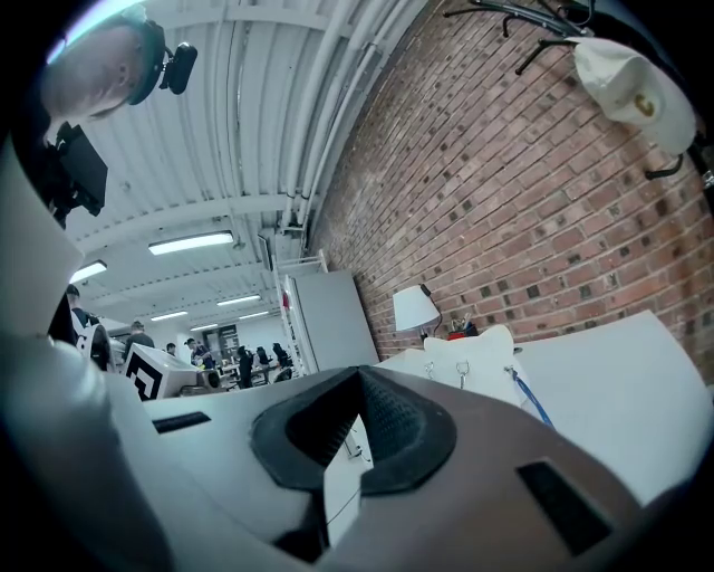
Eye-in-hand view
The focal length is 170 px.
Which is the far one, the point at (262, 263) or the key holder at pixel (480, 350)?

the point at (262, 263)

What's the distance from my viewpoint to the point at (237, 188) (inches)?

64.1in

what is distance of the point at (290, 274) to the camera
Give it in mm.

1991mm

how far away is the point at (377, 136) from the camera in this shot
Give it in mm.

928mm

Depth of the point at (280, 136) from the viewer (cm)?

128.4cm

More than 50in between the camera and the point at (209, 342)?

yes

